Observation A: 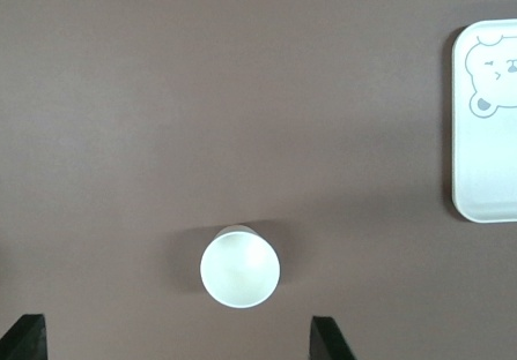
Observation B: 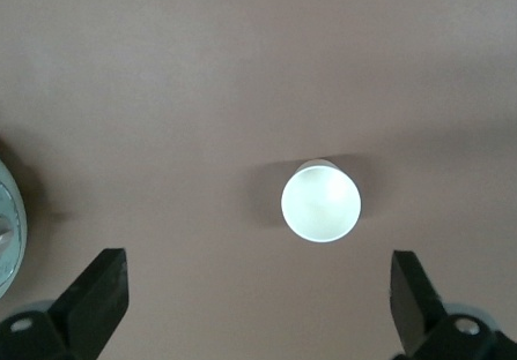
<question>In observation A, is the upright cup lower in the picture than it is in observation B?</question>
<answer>Yes.</answer>
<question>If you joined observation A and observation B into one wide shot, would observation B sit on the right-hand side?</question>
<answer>No.</answer>
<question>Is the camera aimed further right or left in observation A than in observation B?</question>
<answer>Right.</answer>
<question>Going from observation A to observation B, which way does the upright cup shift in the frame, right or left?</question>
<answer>Right.</answer>
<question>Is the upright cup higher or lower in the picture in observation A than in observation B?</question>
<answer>Lower.</answer>
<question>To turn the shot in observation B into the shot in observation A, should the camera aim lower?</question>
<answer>No.</answer>
